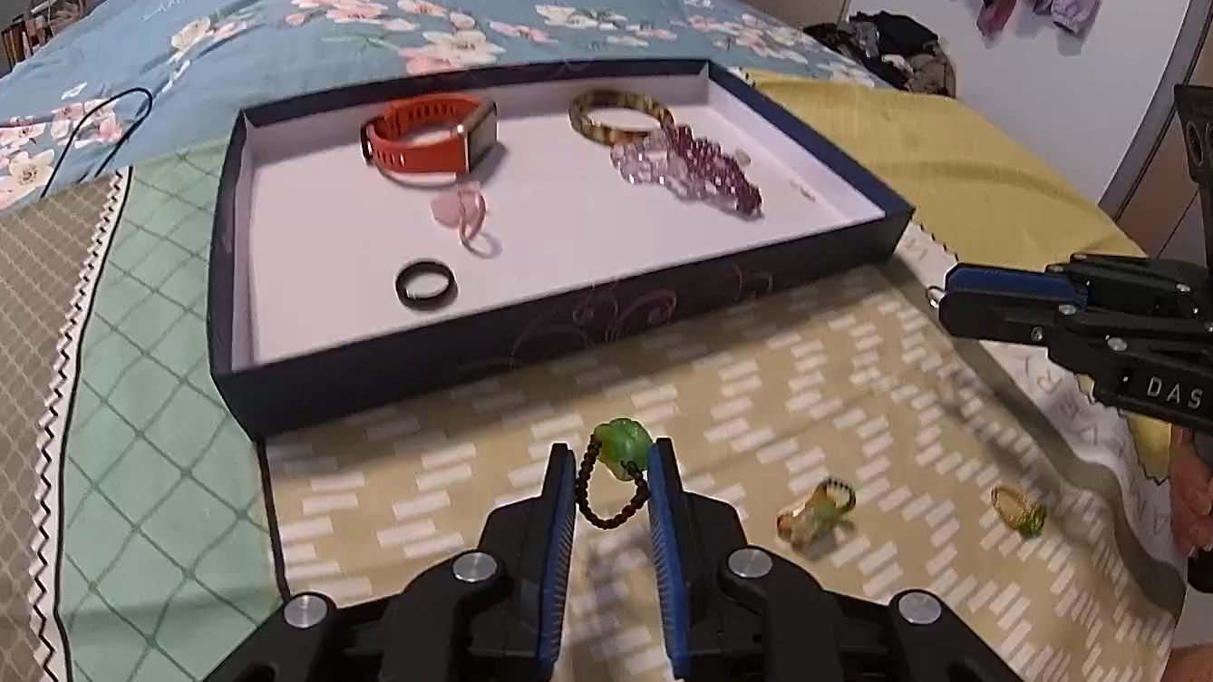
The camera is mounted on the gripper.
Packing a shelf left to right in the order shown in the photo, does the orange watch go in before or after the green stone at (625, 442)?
before

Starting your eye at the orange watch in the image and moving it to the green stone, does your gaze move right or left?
right

